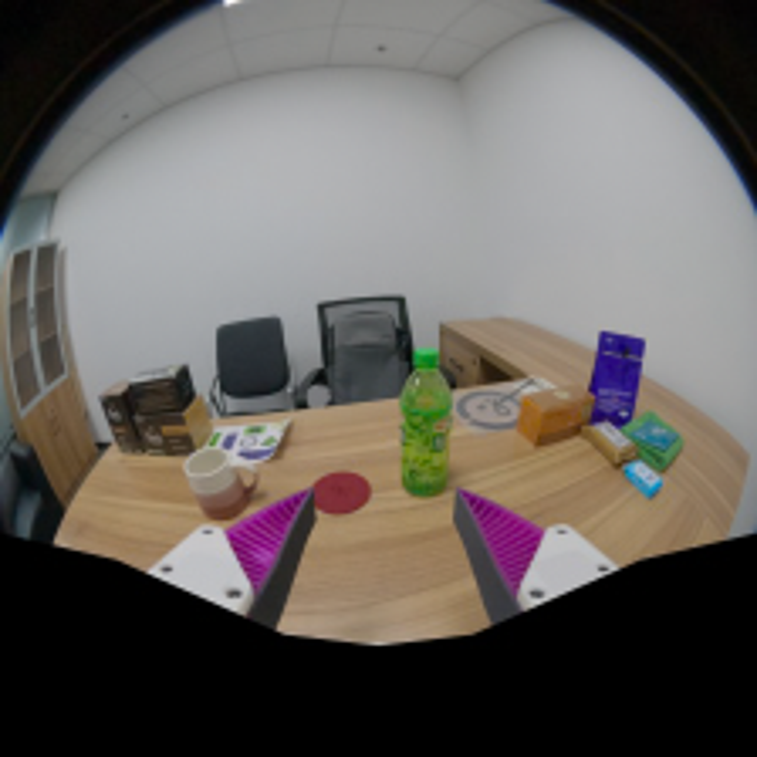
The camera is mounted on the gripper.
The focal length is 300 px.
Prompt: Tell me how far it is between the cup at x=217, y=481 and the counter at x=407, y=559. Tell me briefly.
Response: approx 25.7 cm

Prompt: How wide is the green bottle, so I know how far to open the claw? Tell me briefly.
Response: Around 5.8 cm, I'd say.

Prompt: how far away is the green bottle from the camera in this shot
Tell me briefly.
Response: It's roughly 34.7 cm from the lens.

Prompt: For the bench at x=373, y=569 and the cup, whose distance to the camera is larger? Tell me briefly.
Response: That would be the cup.

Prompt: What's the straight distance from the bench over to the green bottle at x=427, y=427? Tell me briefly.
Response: My estimate is 18.1 cm.

